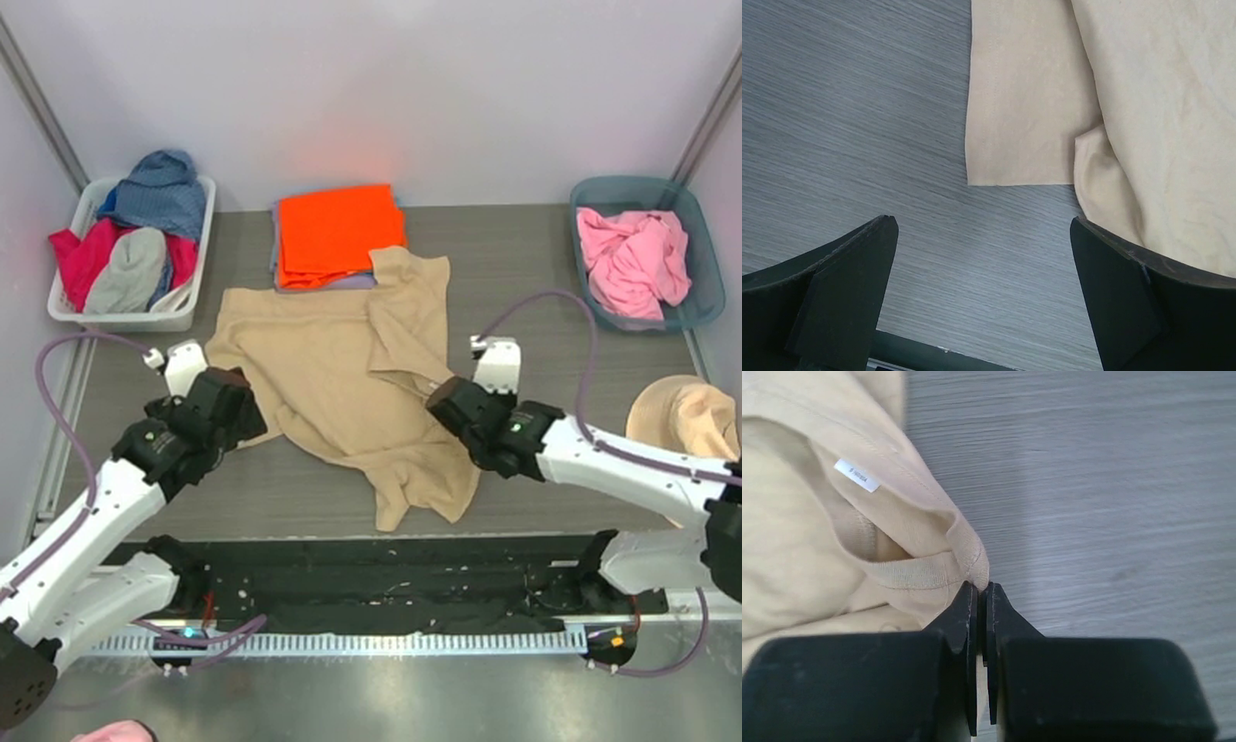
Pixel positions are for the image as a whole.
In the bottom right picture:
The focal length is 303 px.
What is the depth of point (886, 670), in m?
0.032
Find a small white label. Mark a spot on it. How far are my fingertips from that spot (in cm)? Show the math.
Where the fingertips would meet: at (984, 592), depth: about 14.9 cm
Small white label: at (856, 476), depth: about 18.9 cm
Ahead = object depth - fingertip depth = 18.9 - 14.9 = 4.0 cm
Right of the fingertips: about -8.1 cm
Down from the fingertips: about -6.8 cm
Distance = sqrt(ahead^2 + right^2 + down^2) = sqrt(4.0^2 + (-8.1)^2 + (-6.8)^2) = 11.3 cm
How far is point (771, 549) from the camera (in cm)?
21.6
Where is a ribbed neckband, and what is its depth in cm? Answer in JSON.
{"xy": [908, 573], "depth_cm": 18.7}
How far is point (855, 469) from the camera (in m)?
0.190
